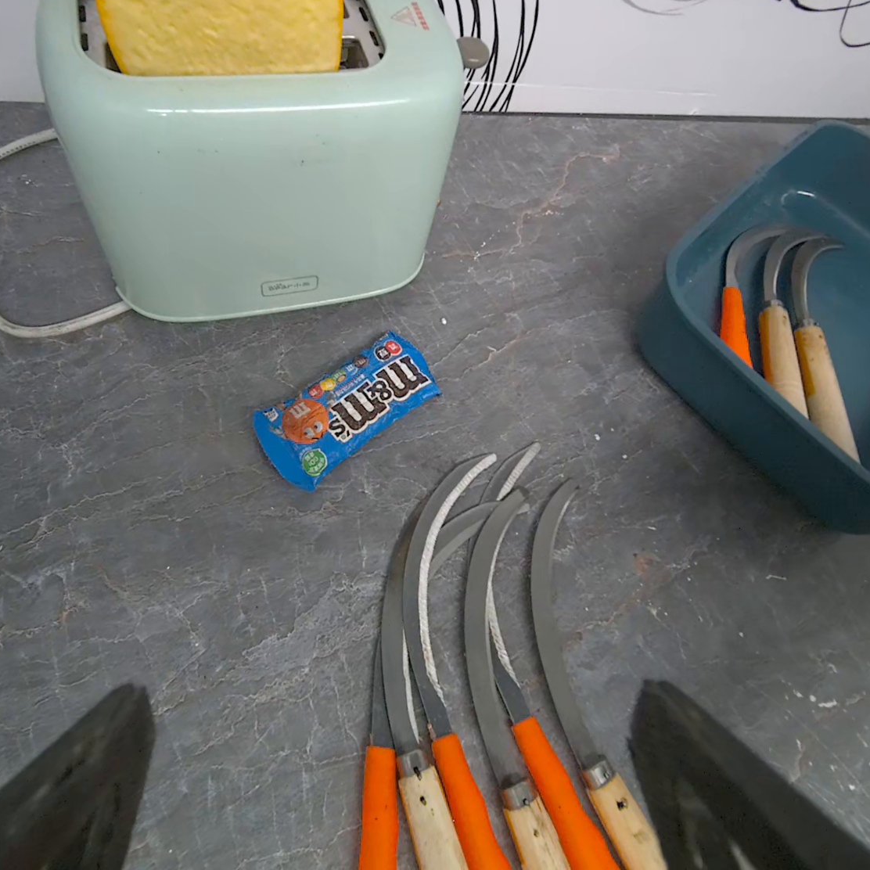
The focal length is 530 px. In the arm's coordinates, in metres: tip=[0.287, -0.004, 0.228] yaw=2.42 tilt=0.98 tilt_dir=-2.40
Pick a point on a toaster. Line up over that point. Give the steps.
Toaster: pixel (262, 187)
Going straight down, the gripper lands at: (324, 707)
Offset right in the image ≈ -0.055 m
Offset up in the image ≈ 0.232 m
Image right, in the arm's axes = (cos(yaw), sin(yaw)) = (cos(2.42), sin(2.42)) = (-0.751, 0.661)
Image up, in the arm's axes = (-sin(yaw), cos(yaw)) = (-0.661, -0.751)
Move = offset right × image right + offset up × image up = -0.055 × (-0.751, 0.661) + 0.232 × (-0.661, -0.751) = (-0.112, -0.211) m
Target = tip + move = (0.287, -0.004) + (-0.112, -0.211) = (0.175, -0.215) m
Length of the move = √((-0.112)² + (-0.211)²) = 0.239 m
Lined up before the move (within 0.02 m)? 0.239 ≥ 0.02, so no
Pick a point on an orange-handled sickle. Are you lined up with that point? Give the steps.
Orange-handled sickle: pixel (564, 806)
Going straight down, the gripper lands at: (324, 707)
Offset right in the image ≈ 0.126 m
Offset up in the image ≈ -0.043 m
Image right, in the arm's axes = (cos(yaw), sin(yaw)) = (cos(2.42), sin(2.42)) = (-0.751, 0.661)
Image up, in the arm's axes = (-sin(yaw), cos(yaw)) = (-0.661, -0.751)
Move = offset right × image right + offset up × image up = 0.126 × (-0.751, 0.661) + (-0.043) × (-0.661, -0.751) = (-0.066, 0.116) m
Target = tip + move = (0.287, -0.004) + (-0.066, 0.116) = (0.221, 0.112) m
Length of the move = √((-0.066)² + 0.116²) = 0.133 m
Lined up (within 0.02 m)? 0.133 ≥ 0.02, so no
